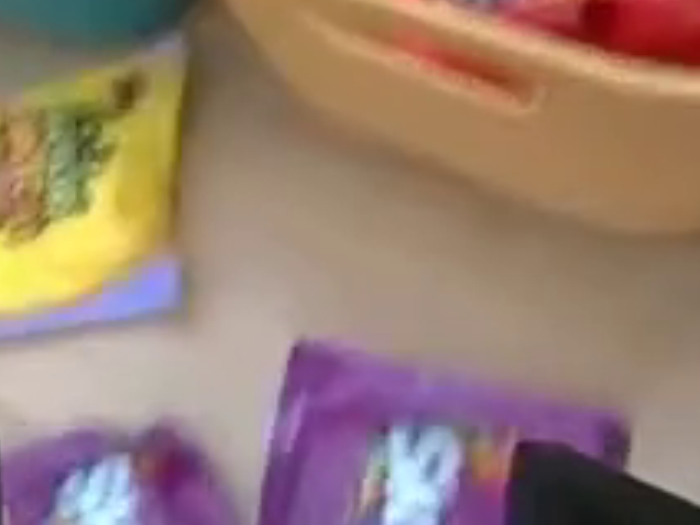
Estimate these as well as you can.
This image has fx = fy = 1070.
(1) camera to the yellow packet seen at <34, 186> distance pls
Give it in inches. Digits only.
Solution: 9.8
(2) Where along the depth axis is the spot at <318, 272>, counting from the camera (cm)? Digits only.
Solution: 24.4
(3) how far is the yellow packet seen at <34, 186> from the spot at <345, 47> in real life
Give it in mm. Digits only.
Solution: 89
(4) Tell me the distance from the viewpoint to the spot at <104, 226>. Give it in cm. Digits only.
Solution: 24.1
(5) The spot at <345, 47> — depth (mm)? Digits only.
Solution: 204
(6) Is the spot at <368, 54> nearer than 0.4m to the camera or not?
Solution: yes
